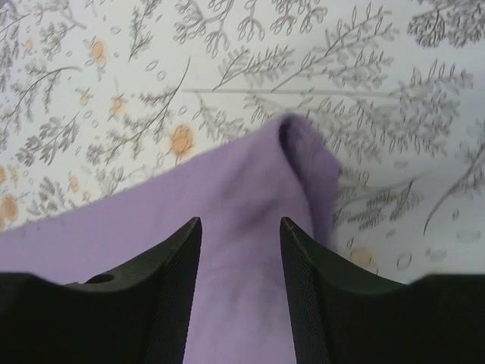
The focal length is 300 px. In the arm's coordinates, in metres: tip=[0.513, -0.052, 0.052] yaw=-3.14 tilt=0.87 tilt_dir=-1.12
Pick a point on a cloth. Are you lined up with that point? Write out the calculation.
Cloth: at (275, 174)
Spot straight below the gripper: (269, 210)
Offset right in the picture ≈ 0.005 m
Offset up in the picture ≈ 0.023 m
Picture right, in the arm's axes = (cos(yaw), sin(yaw)) = (cos(-3.14), sin(-3.14)) = (-1.000, -0.002)
Picture up, in the arm's axes = (-sin(yaw), cos(yaw)) = (0.002, -1.000)
Move = offset right · picture right + offset up · picture up = 0.005 · (-1.000, -0.002) + 0.023 · (0.002, -1.000) = (-0.005, -0.023) m
Goal = tip + move = (0.513, -0.052) + (-0.005, -0.023) = (0.508, -0.075) m
Length of the move = √((-0.005)² + (-0.023)²) = 0.024 m
Lined up (within 0.02 m)? 0.024 ≥ 0.02, so no
